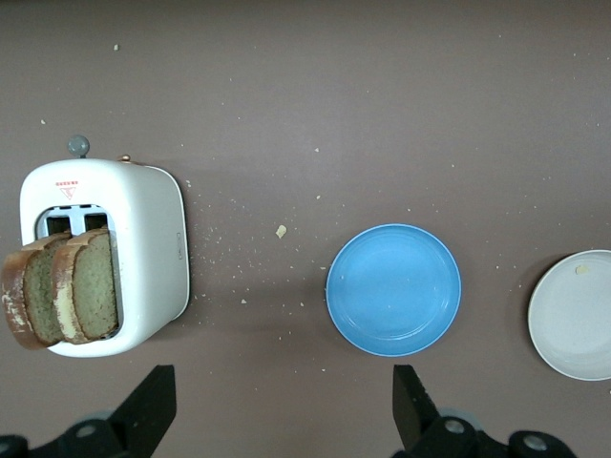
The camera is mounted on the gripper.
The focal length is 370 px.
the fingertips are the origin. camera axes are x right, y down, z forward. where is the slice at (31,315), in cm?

(-24.4, 1.3, 17.2)

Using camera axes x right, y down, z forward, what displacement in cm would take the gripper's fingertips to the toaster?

(-23.3, -10.3, 22.9)

